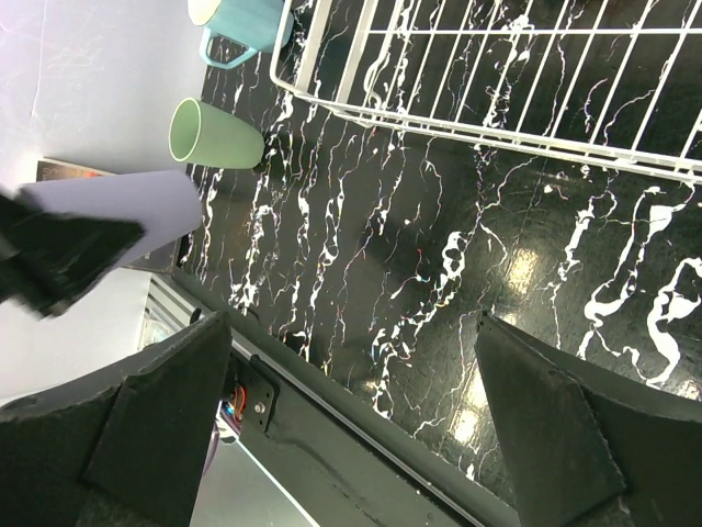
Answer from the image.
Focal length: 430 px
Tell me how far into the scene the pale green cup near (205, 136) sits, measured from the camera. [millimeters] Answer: 512 mm
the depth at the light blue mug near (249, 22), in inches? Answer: 20.0 in
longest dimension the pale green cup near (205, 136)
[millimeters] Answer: 121 mm
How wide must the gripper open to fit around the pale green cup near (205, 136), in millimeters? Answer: 68 mm
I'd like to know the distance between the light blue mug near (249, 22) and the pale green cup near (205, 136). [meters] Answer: 0.146 m
